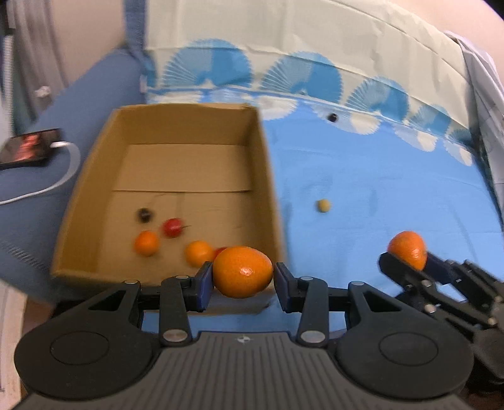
**If pixel size alone were used to judge real size, would that method underestimate or overestimate the mandarin at pixel (243,272) relative to the dark berry? Format: JSON**
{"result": "overestimate"}

**Scanning the photo bottom row first and moving up, which gets encountered later, the yellowish fruit at pixel (323,204) or the mandarin at pixel (243,272)? Format: JSON**
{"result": "the yellowish fruit"}

**In a horizontally flipped copy of this photo, is the mandarin at pixel (243,272) to the right or left of the dark berry? Format: JSON**
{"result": "left"}

**With pixel x increasing to the right, is the image centre's x minus the open cardboard box at pixel (94,201)'s x-coordinate positive or negative? Format: JSON**
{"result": "positive"}

**Of the two sideways gaps around the dark berry, is the gap to the left border the smaller one? Format: JSON**
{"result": "yes"}

**Suppose the image is rotated so its left edge becomes the top edge. Would the yellowish fruit at pixel (323,204) be below or above the red cherry tomato at pixel (173,227)? Format: JSON**
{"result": "below"}

